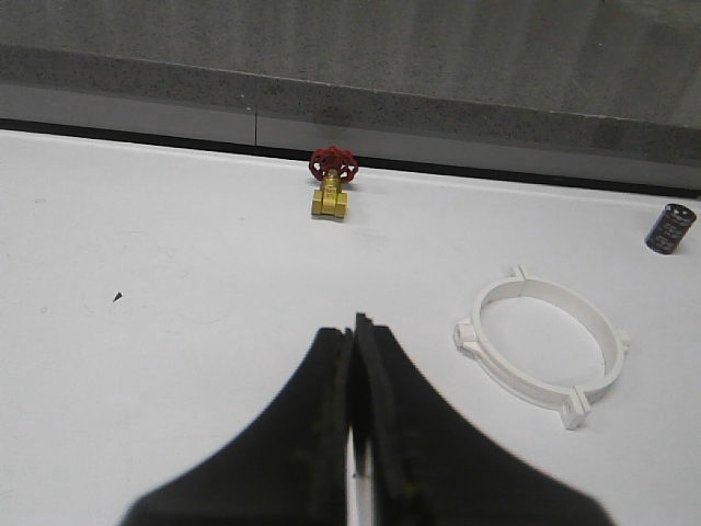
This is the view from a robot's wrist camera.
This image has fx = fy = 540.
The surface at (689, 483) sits 14.4 inches from the camera.
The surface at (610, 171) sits 24.9 inches from the camera.
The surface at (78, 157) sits 22.1 inches from the camera.
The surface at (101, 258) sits 18.0 inches from the camera.
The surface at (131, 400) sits 14.2 inches from the camera.
